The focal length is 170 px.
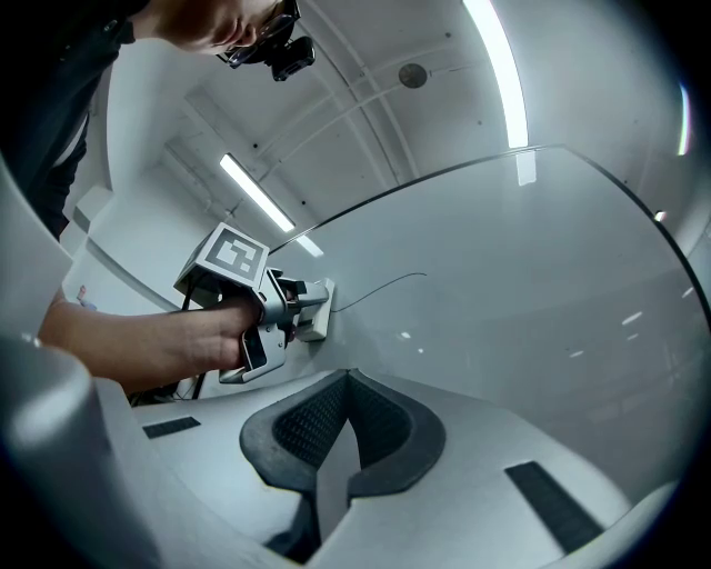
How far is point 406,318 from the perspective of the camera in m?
0.197

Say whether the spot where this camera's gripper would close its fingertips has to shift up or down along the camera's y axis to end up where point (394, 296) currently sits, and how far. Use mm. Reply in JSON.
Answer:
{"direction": "up", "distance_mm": 37}

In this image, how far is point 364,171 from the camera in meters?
1.984

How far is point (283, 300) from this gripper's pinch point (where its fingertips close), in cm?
10.8

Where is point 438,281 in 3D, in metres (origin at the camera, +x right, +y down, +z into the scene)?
(0.105, -0.003, 0.200)

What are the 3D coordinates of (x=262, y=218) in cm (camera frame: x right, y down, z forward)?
(-157.4, -112.6, 254.8)

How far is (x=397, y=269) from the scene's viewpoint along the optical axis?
250 millimetres

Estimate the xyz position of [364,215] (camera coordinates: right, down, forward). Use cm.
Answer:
(2.6, -18.0, 41.7)

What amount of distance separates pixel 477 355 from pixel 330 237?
41.7 cm

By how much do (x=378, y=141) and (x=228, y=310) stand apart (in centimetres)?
223.8

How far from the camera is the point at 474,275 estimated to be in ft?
0.576

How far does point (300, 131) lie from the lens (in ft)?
5.174

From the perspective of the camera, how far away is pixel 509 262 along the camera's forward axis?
15.6cm

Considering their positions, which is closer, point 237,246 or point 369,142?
point 237,246

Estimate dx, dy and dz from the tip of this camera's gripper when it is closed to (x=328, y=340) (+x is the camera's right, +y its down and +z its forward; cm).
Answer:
(-3.3, 3.2, 13.6)

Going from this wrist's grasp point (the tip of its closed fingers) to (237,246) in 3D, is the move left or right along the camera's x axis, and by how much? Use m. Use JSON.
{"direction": "left", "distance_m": 0.121}

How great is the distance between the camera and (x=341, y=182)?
7.078ft

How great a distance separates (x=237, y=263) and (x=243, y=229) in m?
3.280

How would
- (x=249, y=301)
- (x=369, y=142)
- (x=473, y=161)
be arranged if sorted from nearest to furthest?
(x=249, y=301), (x=473, y=161), (x=369, y=142)

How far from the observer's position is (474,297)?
0.533ft

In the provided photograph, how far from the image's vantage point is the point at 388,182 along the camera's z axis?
1.989 metres

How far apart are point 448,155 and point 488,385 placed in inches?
98.22

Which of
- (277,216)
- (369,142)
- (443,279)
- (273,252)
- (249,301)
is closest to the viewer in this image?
(249,301)

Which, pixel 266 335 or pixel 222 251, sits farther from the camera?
pixel 266 335

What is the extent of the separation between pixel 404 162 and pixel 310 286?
2229mm

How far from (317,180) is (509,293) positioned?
2.596 metres

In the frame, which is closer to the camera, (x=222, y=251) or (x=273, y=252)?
(x=222, y=251)
